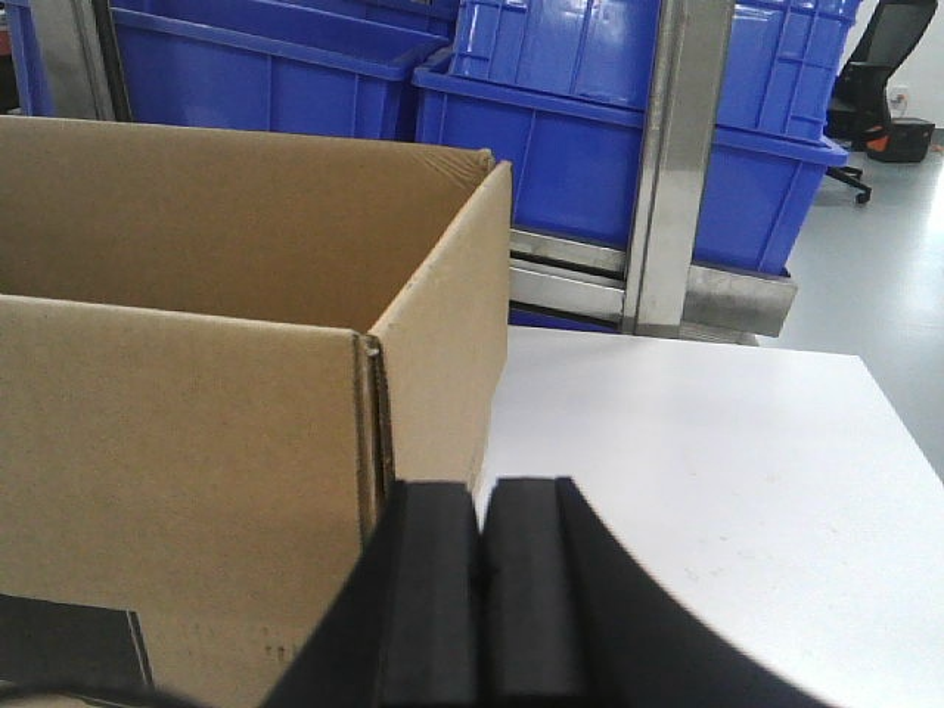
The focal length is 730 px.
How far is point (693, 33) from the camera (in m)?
0.69
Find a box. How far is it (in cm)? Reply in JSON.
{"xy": [254, 331], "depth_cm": 23.7}
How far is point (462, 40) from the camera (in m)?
0.77
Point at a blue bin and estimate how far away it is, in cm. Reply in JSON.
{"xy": [251, 65], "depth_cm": 82.3}
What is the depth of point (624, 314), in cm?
82.0
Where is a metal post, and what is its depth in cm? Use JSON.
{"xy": [693, 25], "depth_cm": 68.5}
